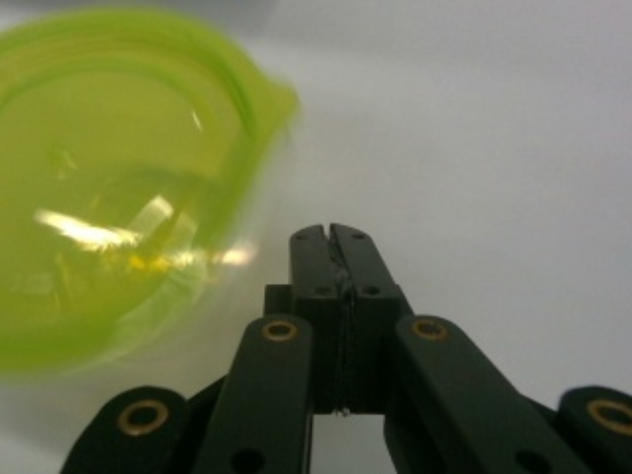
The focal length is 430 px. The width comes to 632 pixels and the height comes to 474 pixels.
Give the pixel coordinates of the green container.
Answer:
(70, 188)

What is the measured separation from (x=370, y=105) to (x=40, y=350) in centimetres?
15.6

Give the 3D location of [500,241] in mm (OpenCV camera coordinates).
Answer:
(66, 2, 158)

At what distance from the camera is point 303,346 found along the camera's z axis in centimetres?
6.8

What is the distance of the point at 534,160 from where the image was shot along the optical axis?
171 millimetres

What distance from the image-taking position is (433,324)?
0.07 meters

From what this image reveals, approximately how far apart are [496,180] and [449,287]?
0.158 ft

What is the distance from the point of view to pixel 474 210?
0.536 ft

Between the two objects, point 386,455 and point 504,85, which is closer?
point 386,455

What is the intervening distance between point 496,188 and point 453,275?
0.04 m

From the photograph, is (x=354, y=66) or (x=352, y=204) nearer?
(x=352, y=204)

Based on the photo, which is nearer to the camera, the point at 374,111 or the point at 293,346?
the point at 293,346

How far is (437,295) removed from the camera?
0.15m

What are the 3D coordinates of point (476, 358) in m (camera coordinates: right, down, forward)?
(0.024, 0.018, 0.065)

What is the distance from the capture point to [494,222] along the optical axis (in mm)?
161

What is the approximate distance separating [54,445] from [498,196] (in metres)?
0.18

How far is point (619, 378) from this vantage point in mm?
138

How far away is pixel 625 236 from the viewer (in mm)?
157
